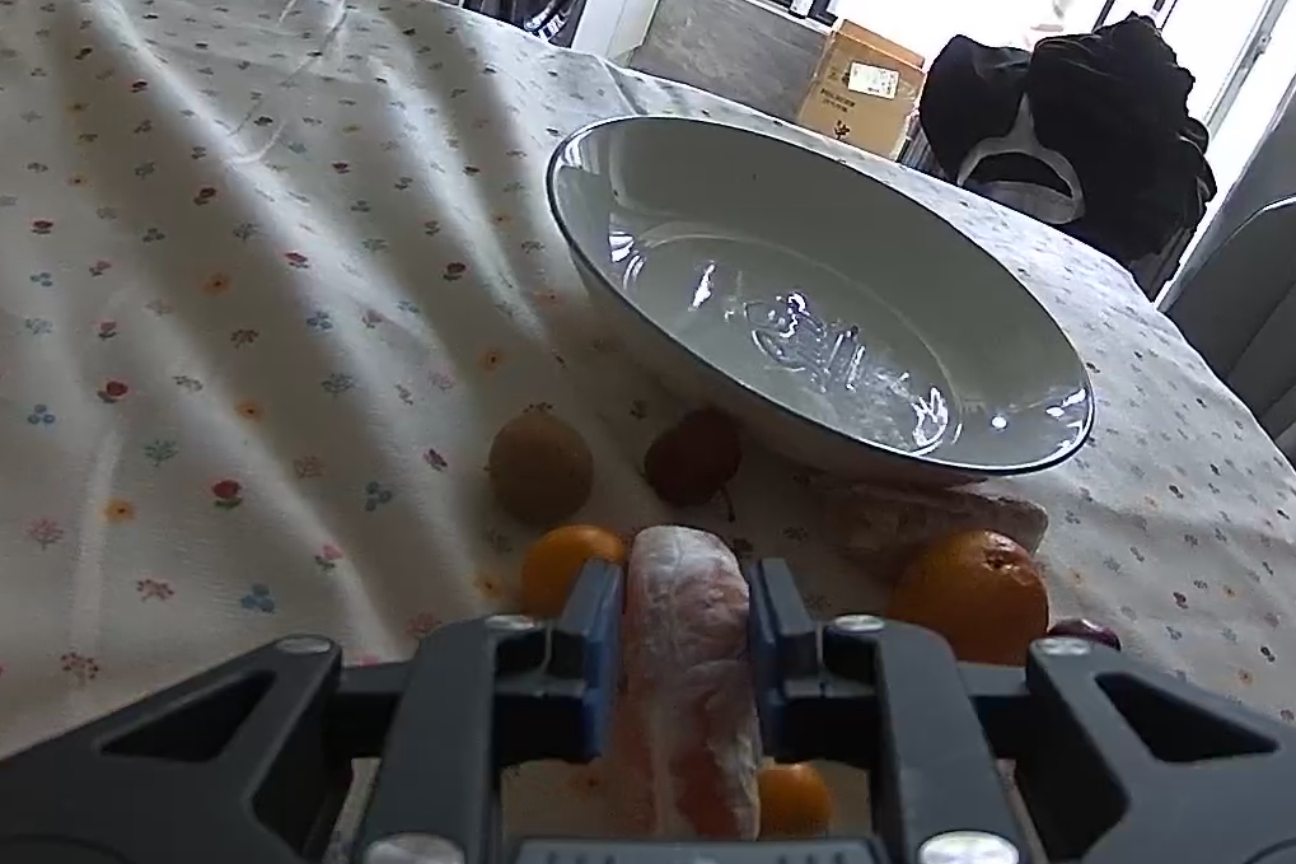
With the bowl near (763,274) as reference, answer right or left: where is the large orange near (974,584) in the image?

Right

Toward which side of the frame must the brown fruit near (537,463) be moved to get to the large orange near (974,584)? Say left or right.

Right

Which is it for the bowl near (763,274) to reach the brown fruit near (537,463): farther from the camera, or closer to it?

Closer

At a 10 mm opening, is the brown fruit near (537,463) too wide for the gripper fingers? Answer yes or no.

Yes

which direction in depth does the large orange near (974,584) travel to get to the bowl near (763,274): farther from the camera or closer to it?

Farther

